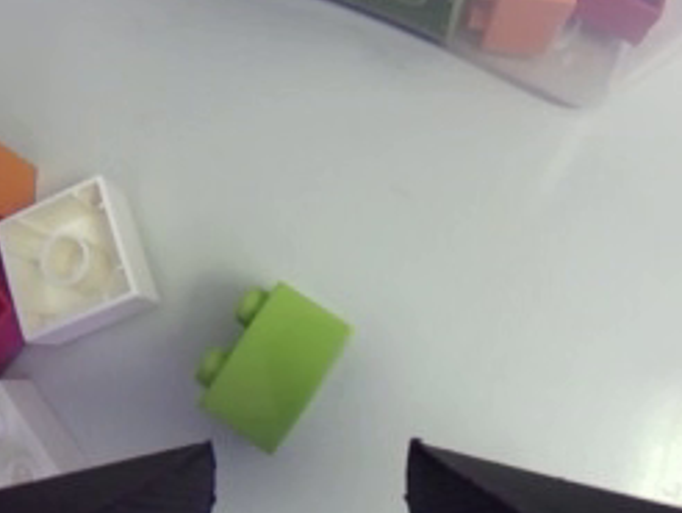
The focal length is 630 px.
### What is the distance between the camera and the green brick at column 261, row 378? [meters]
0.127 meters

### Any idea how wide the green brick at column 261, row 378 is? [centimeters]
1.9 centimeters

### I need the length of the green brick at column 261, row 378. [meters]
0.029 meters

